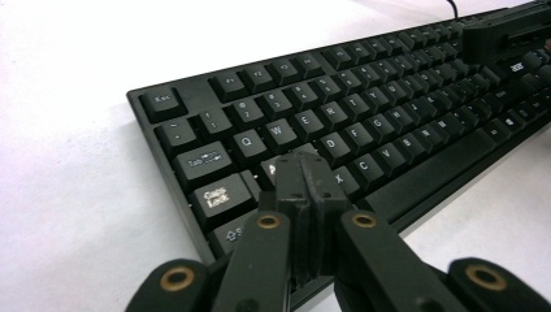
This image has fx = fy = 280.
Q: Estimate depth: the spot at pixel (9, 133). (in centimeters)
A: That's 13.7cm.
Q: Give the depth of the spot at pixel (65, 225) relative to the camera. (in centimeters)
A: About 12.1cm.
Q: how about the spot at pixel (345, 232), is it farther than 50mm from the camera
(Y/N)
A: Y
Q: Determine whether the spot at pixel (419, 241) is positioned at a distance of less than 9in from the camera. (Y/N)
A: Y
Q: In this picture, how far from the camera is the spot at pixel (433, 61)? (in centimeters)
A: Maybe 22.5cm.
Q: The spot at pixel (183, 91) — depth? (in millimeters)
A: Its depth is about 153mm.
